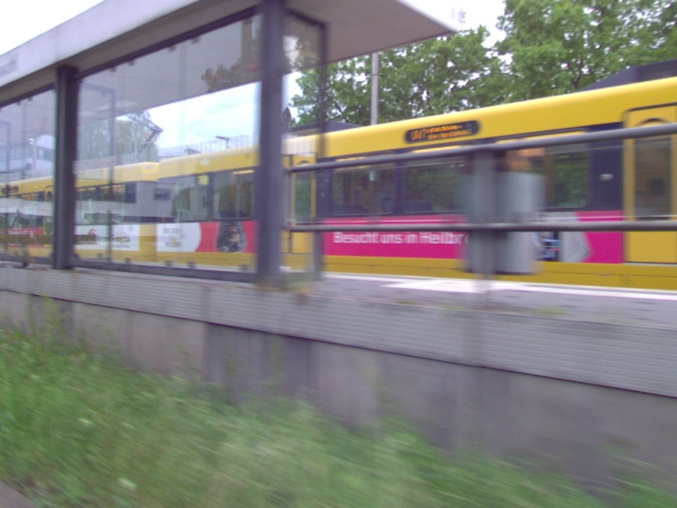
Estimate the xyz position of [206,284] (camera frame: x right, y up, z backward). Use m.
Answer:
(-1.11, -0.25, -4.95)

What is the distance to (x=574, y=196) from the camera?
8.47m

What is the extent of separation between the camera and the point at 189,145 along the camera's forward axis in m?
5.05

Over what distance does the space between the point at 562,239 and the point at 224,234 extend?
7774mm

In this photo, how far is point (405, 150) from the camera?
354cm

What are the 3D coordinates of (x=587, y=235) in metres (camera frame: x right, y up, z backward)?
(3.49, 0.26, -8.39)

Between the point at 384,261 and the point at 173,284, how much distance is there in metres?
6.17

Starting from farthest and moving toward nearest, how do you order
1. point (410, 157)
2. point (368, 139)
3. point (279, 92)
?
point (368, 139) → point (279, 92) → point (410, 157)

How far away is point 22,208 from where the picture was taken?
768cm

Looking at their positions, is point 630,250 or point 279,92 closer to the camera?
point 279,92

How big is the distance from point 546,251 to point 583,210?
2.55 ft

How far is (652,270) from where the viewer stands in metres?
7.83

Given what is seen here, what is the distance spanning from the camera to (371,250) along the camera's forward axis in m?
10.9

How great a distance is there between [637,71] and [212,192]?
1179cm

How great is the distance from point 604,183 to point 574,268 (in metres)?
1.23

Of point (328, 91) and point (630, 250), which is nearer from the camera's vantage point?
point (328, 91)

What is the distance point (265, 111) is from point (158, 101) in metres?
4.59

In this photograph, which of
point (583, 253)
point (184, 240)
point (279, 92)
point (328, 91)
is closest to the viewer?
point (279, 92)

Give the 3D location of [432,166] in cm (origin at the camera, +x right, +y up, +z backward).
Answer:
(54, 49, -342)

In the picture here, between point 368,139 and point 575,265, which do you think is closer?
point 575,265

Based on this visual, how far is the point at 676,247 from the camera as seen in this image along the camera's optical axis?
7611 mm

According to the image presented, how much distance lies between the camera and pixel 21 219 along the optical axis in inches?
299

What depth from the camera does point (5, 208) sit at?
9557 mm
